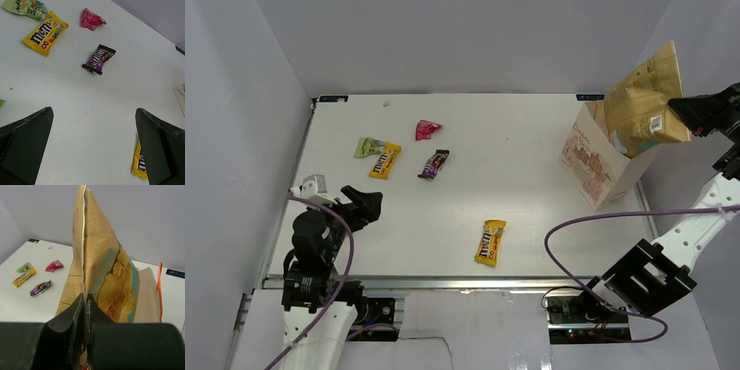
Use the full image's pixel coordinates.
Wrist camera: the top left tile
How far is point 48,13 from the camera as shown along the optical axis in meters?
0.43

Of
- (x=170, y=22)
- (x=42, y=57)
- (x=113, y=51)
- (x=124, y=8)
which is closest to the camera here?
(x=42, y=57)

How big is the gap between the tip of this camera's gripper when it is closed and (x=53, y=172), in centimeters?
23.9

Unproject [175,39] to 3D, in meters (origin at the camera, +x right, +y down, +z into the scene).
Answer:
(0.465, -0.299, 0.823)

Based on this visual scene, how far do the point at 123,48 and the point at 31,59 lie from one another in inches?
13.73

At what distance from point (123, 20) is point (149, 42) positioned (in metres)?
0.16

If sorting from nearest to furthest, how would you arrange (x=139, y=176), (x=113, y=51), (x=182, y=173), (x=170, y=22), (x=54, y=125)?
(x=182, y=173)
(x=54, y=125)
(x=139, y=176)
(x=113, y=51)
(x=170, y=22)

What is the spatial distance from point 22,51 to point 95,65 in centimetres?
19.2

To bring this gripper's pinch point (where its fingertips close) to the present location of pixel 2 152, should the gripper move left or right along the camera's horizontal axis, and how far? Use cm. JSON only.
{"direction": "left", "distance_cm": 4.5}

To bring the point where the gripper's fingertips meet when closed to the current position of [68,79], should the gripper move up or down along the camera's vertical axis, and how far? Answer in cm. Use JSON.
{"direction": "up", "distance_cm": 5.2}

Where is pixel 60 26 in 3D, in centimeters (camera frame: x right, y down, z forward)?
(-8.8, -18.4, 42.4)

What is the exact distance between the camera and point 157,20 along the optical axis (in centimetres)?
72.1

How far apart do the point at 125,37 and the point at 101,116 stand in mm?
359

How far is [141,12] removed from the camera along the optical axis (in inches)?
27.26

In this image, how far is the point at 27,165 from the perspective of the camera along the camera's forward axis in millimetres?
100

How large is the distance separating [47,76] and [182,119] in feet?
1.94

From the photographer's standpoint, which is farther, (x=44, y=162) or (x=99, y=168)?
(x=99, y=168)

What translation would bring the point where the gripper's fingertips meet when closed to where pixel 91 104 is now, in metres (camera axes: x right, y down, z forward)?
(-0.004, 0.014, 0.271)

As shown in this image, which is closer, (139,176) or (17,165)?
(17,165)

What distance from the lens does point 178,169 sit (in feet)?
0.22

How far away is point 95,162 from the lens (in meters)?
0.37

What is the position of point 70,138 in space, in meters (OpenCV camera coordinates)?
(-0.053, 0.109, 0.358)

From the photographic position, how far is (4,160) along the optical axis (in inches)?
3.02

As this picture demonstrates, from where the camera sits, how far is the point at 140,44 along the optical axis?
653mm

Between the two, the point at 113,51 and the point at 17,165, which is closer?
the point at 17,165

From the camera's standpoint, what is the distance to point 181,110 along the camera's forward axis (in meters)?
0.66

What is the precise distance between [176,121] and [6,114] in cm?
61.1
